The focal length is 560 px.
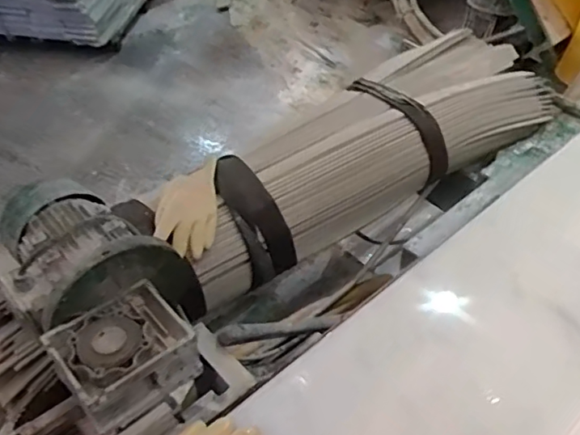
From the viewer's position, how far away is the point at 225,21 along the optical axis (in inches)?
110.15

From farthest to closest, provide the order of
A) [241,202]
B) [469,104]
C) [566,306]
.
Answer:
1. [469,104]
2. [241,202]
3. [566,306]

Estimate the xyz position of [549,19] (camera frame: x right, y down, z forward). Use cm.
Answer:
(61.1, -46.7, 130.1)

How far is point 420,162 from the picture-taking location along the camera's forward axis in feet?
3.620

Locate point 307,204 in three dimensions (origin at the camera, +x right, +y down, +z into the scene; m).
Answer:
(0.033, -0.024, 1.037)

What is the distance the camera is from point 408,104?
3.721 ft

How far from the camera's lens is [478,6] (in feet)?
6.955

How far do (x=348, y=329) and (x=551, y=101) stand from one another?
30.33 inches

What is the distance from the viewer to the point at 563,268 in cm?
83.1

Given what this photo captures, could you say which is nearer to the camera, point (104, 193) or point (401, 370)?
point (401, 370)

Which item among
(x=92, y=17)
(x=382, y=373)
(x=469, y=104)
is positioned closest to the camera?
(x=382, y=373)

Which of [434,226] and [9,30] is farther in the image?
[9,30]

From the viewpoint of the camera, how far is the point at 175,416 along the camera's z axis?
0.731 m

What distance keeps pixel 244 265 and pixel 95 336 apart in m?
0.370

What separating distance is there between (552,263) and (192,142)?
5.367 feet

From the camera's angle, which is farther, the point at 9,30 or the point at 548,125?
the point at 9,30

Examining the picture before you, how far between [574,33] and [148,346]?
3.947 feet

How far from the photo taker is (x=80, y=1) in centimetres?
243.3

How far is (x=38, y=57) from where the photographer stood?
242.8 centimetres

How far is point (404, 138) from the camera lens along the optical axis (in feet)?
3.616

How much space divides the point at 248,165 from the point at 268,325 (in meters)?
0.359

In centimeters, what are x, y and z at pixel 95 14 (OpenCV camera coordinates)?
(-84.3, -87.7, 250.4)

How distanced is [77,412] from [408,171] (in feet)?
2.324
